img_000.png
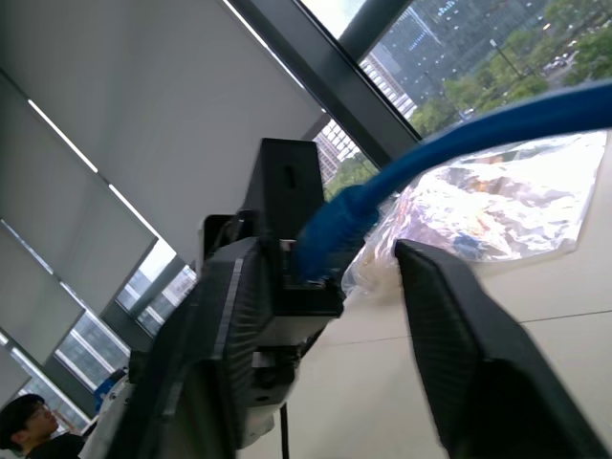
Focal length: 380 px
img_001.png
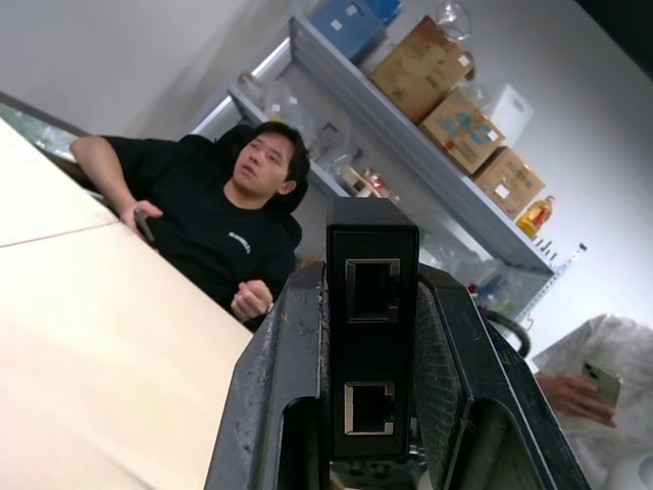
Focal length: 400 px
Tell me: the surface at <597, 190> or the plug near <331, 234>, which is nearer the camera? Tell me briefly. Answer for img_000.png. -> The plug near <331, 234>, it seems.
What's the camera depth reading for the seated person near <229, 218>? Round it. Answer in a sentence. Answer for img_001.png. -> It's roughly 105 centimetres from the lens.
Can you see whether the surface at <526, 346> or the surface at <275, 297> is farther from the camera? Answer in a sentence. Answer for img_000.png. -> The surface at <275, 297>, it's more distant.
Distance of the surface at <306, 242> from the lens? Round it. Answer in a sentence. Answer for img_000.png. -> It's roughly 9 centimetres from the lens.
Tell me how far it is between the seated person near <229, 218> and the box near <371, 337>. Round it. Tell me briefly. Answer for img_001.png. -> Best guess: 100 centimetres.
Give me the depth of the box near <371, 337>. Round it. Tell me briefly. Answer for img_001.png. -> Approximately 9 centimetres.
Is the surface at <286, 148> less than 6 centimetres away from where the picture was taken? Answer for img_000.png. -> no
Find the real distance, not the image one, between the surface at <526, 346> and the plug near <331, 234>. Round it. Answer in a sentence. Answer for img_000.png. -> That's roughly 4 centimetres.
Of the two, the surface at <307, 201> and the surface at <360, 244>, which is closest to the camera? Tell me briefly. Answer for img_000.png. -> Closer: the surface at <360, 244>
